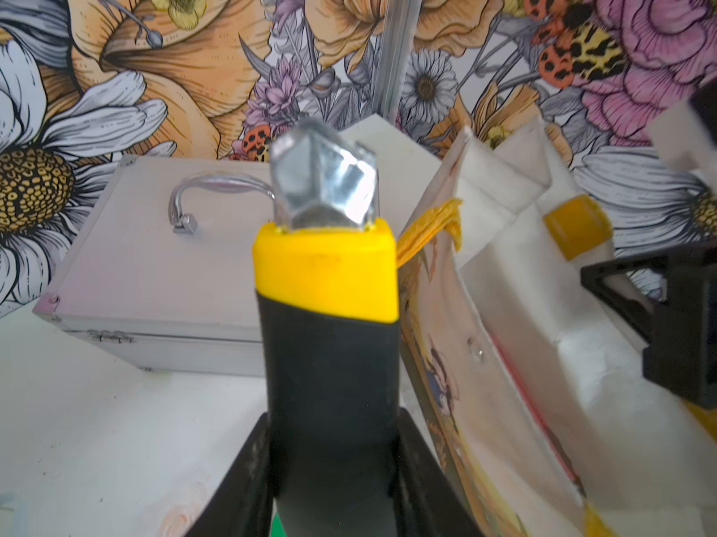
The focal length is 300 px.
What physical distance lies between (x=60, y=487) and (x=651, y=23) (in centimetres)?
75.9

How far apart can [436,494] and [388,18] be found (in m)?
0.641

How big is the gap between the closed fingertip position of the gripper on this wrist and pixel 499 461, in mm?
148

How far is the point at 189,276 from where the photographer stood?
225 mm

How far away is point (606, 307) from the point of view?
0.249 meters

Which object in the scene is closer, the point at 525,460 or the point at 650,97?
the point at 525,460

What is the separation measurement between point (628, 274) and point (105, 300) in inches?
15.25

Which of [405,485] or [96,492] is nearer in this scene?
[405,485]

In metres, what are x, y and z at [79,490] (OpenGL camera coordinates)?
(-0.269, -0.200, -0.274)

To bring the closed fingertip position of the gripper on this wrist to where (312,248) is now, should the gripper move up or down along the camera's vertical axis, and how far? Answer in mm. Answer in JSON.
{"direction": "up", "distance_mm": 52}

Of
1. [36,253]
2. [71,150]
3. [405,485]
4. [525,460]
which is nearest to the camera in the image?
[405,485]

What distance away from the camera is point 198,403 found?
12.69 inches

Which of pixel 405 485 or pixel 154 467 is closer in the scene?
pixel 405 485

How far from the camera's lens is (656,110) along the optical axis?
0.388 meters

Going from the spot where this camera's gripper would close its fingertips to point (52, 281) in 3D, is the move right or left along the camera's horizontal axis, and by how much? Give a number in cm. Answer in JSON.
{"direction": "left", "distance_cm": 22.3}

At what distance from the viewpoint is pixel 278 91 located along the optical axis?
1.467 feet

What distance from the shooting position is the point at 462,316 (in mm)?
185

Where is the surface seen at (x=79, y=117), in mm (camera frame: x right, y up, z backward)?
(-288, 146, -283)

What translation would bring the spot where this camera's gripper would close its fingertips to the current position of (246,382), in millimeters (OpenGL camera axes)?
(-122, -74, -242)

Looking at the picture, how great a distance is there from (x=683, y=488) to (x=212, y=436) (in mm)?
362

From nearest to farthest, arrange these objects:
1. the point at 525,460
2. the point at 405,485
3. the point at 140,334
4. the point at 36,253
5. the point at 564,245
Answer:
the point at 405,485, the point at 525,460, the point at 140,334, the point at 564,245, the point at 36,253

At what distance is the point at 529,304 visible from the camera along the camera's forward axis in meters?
0.272

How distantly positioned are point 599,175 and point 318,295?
0.547 m

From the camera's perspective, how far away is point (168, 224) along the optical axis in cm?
24.4

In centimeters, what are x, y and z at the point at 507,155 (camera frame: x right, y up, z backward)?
(12.8, 9.3, -27.3)

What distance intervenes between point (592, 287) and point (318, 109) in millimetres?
478

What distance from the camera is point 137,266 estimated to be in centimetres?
22.3
